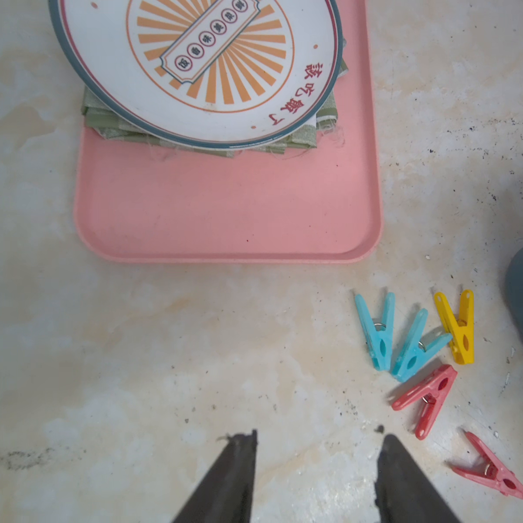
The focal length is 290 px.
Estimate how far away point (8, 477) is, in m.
0.174
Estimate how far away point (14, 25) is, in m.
0.219
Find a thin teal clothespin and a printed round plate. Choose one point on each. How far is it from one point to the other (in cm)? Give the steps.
Thin teal clothespin: pixel (378, 338), depth ≈ 21.4 cm
Printed round plate: pixel (219, 73), depth ≈ 22.2 cm
Offset in the image plane ≈ 22.1 cm
Depth offset = 22.2 - 21.4 = 0.8 cm
Straight-line distance = √(offset in the image plane² + depth offset²) = √(22.1² + 0.8²) = 22.1 cm
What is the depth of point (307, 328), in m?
0.218
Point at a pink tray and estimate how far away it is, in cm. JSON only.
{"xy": [166, 205], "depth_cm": 21.5}
